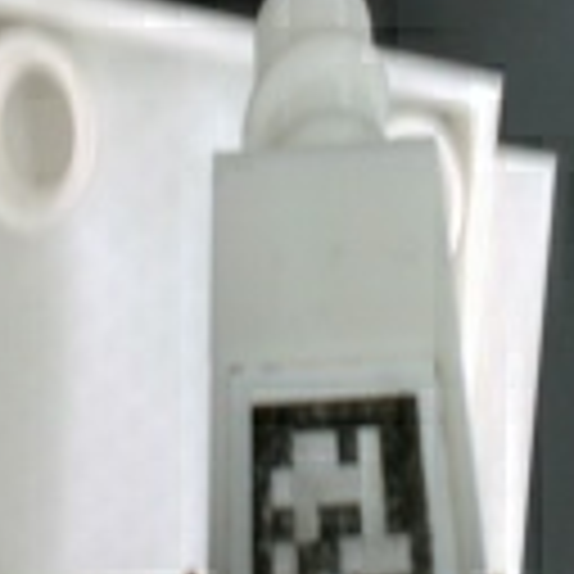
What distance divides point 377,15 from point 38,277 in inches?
4.87

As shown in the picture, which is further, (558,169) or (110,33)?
(558,169)

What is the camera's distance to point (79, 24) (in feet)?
0.726

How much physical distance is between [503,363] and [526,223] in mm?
30

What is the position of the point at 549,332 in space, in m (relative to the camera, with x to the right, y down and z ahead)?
(0.096, 0.009, 0.261)

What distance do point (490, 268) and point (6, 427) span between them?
0.535 feet

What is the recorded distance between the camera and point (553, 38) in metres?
0.255

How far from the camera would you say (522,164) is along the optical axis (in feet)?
0.838

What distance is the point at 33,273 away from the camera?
0.767ft

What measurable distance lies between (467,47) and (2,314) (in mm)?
165

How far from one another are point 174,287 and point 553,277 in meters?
0.137

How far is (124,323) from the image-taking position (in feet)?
0.786

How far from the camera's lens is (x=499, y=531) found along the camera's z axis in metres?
0.243

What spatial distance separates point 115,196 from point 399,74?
95 millimetres

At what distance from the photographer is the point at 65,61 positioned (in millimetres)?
223

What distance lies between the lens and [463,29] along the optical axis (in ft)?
0.821

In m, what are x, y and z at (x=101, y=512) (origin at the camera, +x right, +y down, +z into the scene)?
(-0.063, 0.043, 0.243)

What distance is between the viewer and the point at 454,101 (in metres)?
0.224

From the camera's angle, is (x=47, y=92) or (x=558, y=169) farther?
(x=558, y=169)

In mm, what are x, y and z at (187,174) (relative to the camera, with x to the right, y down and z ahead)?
(-33, -21, 239)
